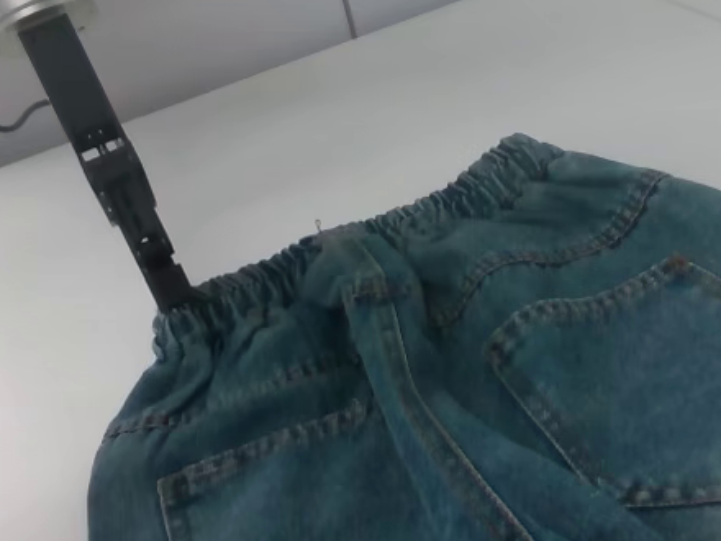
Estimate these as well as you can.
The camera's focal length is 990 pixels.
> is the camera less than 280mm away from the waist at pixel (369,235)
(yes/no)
no
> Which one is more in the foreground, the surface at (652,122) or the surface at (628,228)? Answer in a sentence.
From the camera's viewpoint, the closer of the surface at (652,122) and the surface at (628,228) is the surface at (628,228).
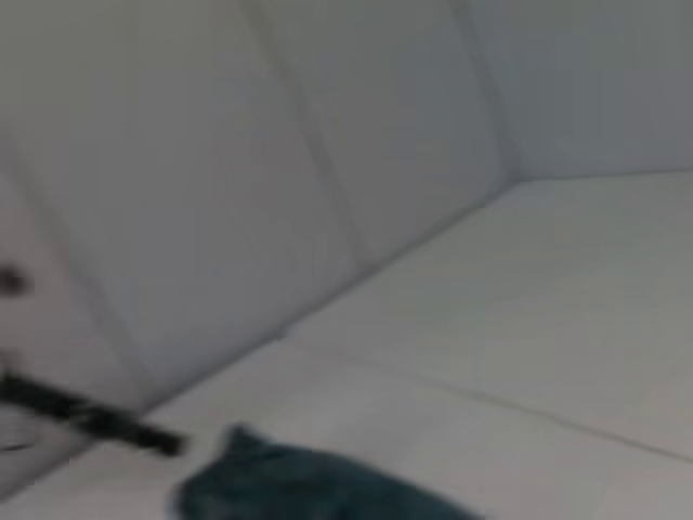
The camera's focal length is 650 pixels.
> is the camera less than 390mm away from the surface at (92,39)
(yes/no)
no
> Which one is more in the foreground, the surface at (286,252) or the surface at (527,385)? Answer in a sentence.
From the camera's viewpoint, the closer of the surface at (286,252) and the surface at (527,385) is the surface at (527,385).
